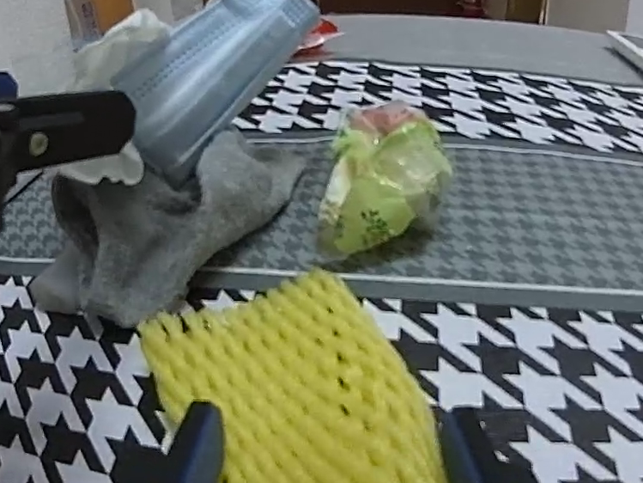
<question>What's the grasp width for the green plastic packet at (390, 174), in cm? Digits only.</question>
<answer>4.1</answer>
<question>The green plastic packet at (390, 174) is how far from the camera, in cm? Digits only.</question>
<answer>17.8</answer>
